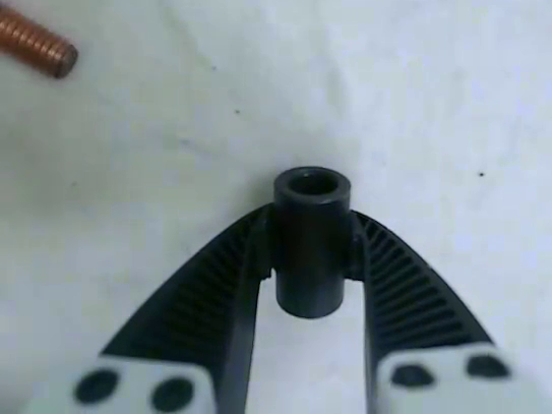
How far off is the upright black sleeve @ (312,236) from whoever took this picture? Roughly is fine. ~11 centimetres
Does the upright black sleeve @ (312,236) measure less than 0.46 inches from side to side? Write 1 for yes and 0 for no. 0
